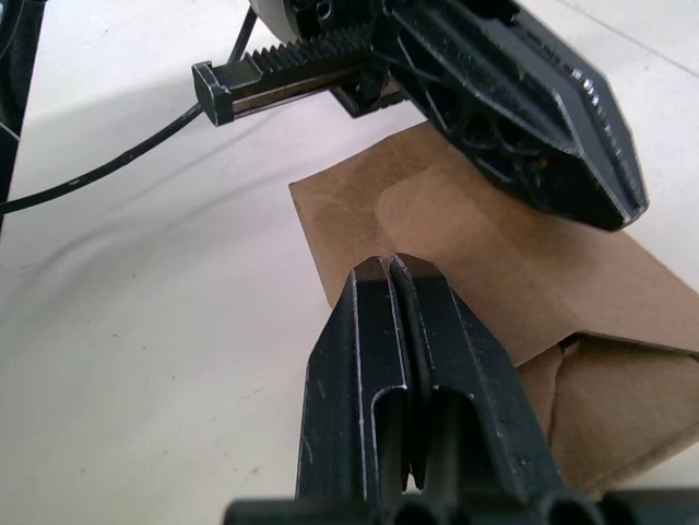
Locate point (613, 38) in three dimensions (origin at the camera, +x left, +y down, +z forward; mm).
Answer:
(-154, -128, 245)

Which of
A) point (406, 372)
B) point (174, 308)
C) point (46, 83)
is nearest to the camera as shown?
point (406, 372)

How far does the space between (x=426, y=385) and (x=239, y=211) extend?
17.0 centimetres

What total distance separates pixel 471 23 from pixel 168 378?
158 mm

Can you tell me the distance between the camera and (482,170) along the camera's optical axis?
0.101 meters

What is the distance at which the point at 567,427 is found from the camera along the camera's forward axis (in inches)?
3.11

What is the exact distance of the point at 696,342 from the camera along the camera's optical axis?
82mm

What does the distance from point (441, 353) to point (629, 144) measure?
6.1 centimetres

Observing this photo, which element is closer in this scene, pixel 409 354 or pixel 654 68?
pixel 409 354

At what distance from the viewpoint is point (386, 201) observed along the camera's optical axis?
4.70 inches

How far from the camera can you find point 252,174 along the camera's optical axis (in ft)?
0.740

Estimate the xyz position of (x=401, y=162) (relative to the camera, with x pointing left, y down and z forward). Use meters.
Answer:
(-0.016, -0.029, 0.128)

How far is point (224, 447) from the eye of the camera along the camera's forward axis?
150 millimetres

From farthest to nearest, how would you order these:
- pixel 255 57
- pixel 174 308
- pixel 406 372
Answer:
pixel 174 308
pixel 255 57
pixel 406 372

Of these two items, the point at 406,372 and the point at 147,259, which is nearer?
the point at 406,372

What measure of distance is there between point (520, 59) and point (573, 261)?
0.045 meters

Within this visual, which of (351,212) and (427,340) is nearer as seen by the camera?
(427,340)

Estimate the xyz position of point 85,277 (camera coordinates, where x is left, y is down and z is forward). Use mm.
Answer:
(128, 9, 206)

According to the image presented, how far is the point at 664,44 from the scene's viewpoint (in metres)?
0.236

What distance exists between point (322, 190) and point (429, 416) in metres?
0.083

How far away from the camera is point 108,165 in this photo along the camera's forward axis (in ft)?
0.798

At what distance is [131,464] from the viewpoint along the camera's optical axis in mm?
153

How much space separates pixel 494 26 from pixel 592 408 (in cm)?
7.9
